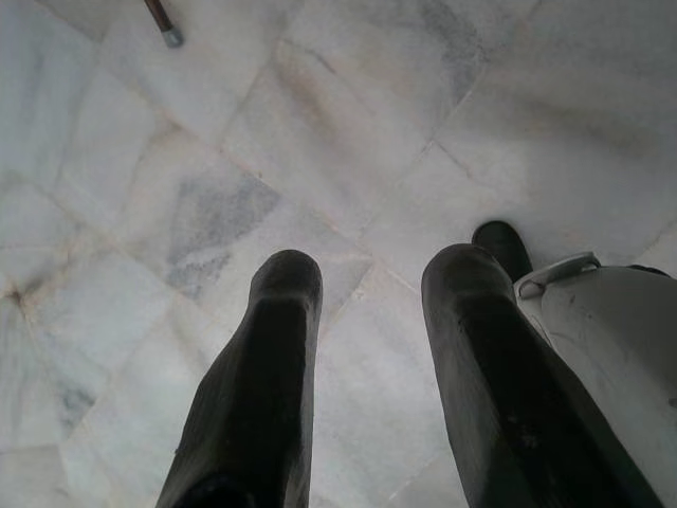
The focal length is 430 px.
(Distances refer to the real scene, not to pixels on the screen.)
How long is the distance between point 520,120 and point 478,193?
0.104 m

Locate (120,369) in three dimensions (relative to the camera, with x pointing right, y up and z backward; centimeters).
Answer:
(-39.4, -20.6, -77.5)

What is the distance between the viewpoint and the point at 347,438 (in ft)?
2.228

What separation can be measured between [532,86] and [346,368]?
18.26 inches

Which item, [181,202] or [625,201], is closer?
[625,201]

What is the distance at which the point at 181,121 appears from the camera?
0.670m

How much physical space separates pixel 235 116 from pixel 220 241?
0.622 ft

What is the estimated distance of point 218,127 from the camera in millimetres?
656

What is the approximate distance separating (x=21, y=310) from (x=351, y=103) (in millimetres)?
720

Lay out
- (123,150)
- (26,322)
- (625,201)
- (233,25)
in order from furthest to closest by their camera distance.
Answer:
(26,322), (123,150), (233,25), (625,201)

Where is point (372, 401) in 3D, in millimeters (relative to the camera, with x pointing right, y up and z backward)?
(46, -223, -660)

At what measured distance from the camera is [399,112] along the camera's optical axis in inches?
23.26

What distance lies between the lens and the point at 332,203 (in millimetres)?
629

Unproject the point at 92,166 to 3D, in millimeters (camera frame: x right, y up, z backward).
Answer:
(-415, 144, -725)

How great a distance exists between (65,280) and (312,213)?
48.4 centimetres

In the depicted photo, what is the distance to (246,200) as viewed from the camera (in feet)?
2.169

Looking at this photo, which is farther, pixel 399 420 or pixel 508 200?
pixel 399 420

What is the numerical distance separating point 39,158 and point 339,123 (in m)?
0.536

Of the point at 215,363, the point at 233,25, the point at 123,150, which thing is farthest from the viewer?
the point at 123,150

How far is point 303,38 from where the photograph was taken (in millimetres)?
609

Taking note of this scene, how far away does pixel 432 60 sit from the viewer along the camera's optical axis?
57.4cm

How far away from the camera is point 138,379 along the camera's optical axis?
0.768 meters

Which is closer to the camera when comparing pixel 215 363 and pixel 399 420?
pixel 215 363
